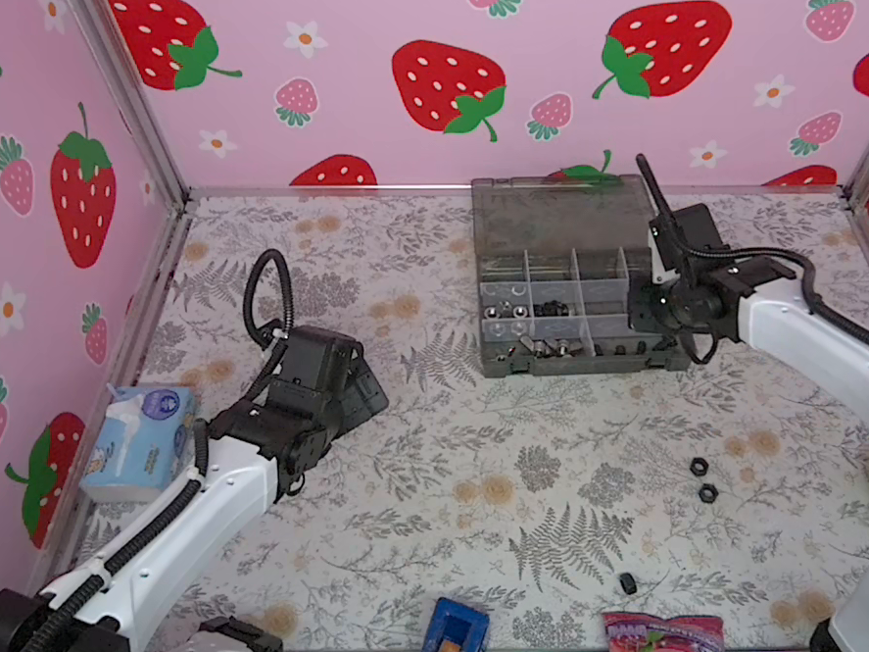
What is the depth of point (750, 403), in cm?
98.7
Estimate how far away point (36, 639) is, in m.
0.400
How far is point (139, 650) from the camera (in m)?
0.441
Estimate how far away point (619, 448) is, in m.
0.942
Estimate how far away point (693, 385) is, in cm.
100.3
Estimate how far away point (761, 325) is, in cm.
63.9
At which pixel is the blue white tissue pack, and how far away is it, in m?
(135, 448), 0.867 m
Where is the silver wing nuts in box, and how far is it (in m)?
(542, 350), 1.020 m
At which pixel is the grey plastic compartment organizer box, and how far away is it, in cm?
(527, 234), 117.0 cm
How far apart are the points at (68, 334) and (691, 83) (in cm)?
97.9
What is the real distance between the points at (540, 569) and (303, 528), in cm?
29.2
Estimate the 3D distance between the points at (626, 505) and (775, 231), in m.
0.551
